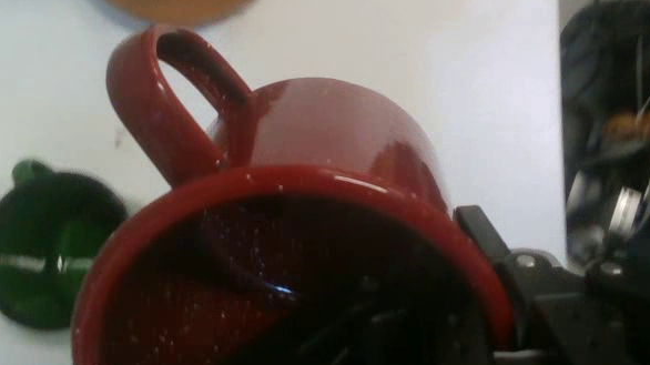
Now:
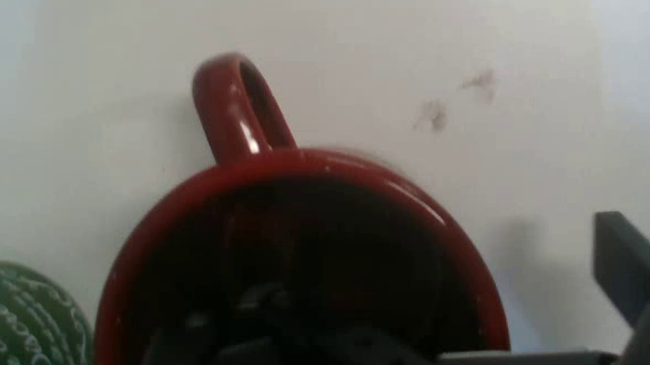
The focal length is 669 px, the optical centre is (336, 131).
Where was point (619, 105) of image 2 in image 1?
[468, 172]
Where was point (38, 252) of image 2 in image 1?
[148, 198]
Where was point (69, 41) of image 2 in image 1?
[193, 92]
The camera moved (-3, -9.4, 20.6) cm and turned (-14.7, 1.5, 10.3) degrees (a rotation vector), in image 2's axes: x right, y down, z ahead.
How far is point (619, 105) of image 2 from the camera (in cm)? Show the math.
Match in image 1: (468, 172)
Lens distortion: small
Corrected for the turn = (468, 172) rotated by (14.7, -1.5, -10.3) degrees = (442, -24)
Disparity in x = 442 - 619 = -177 px
Pixels from centre = 442 - 336 = 106 px
Depth = (focal length * move right - pixels from centre * move ahead) / disparity = (669 * (-3) - 106 * 20.6) / (-177) = (-2007 - 2183.6) / (-177) = -4190.6 / (-177) = 23.7 cm
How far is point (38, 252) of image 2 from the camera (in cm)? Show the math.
Match in image 1: (148, 198)
Lens distortion: small
Corrected for the turn = (148, 198) rotated by (14.7, -1.5, -10.3) degrees = (128, 61)
Disparity in y = 61 - 252 = -191 px
Pixels from centre = 61 - 131 = -70 px
Depth = (focal length * move down - pixels from centre * move ahead) / disparity = (669 * (-9.4) - (-70) * 20.6) / (-191) = (-6288.6 - (-1442)) / (-191) = -4846.6 / (-191) = 25.4 cm
